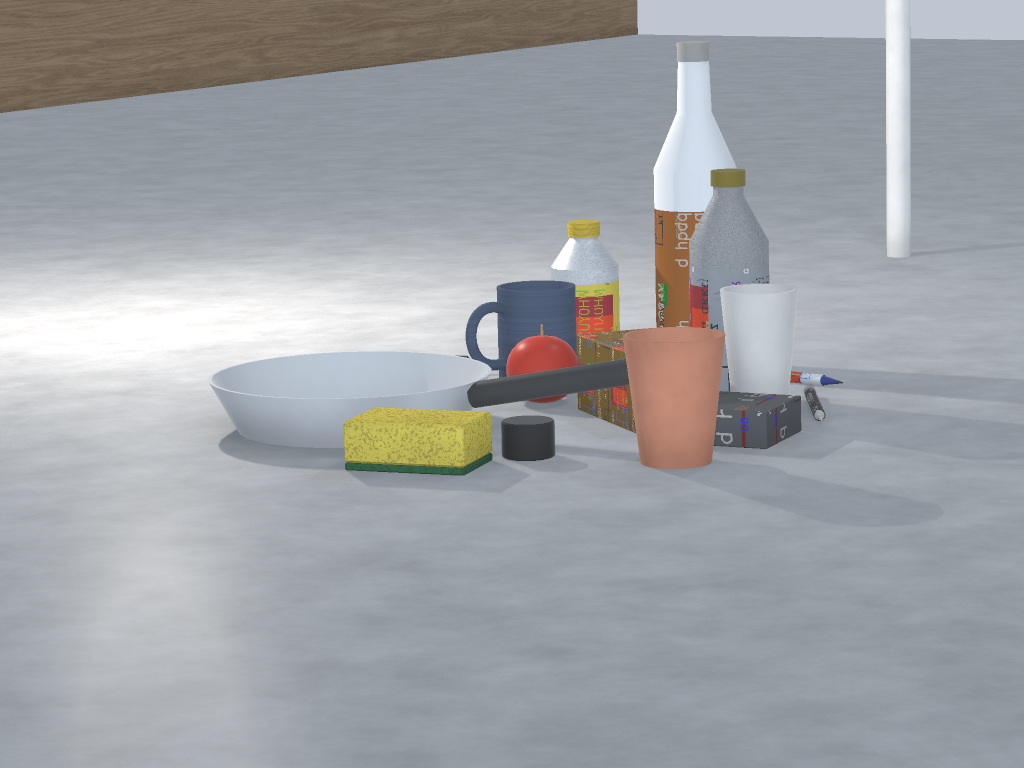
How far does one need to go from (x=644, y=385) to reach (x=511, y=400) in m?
0.180

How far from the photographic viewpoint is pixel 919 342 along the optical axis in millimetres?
3008

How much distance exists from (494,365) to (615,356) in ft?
0.728

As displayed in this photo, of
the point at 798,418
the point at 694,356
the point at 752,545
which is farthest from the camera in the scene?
the point at 798,418

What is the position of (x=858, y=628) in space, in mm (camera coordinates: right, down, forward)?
(214, 151, 1932)

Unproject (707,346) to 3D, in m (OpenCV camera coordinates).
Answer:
(0.151, -0.029, 2.414)

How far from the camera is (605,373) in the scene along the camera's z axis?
2527mm

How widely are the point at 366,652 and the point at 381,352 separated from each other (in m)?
0.871

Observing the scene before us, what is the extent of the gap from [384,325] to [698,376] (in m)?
0.833

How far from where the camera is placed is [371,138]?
17.217ft

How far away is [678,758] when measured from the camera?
166.9cm

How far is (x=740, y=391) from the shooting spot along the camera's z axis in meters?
2.623

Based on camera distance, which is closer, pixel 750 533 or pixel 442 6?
pixel 750 533

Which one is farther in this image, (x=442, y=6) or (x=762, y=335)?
(x=442, y=6)

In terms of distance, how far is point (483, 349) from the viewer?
3.033 metres

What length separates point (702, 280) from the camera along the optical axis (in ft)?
8.790

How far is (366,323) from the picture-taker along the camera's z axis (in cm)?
321.7
